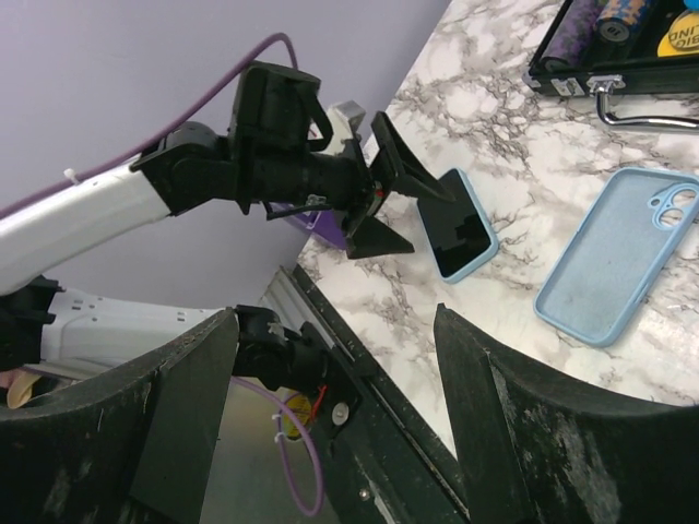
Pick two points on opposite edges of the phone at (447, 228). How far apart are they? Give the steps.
Physical size ≈ 7.7 cm
Edge pixels: (428, 238), (484, 210)
Size in pixels = sqrt((484 - 428)^2 + (238 - 210)^2) = 63 px
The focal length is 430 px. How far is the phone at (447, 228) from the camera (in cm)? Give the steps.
Depth = focal length * physical size / size in pixels = 430 * 7.7 / 63 = 52.6 cm
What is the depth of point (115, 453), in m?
0.07
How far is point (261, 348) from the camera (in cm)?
50.7
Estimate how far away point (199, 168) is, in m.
0.37
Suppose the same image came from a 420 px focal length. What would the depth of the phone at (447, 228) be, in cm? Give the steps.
Depth = focal length * physical size / size in pixels = 420 * 7.7 / 63 = 51.3 cm
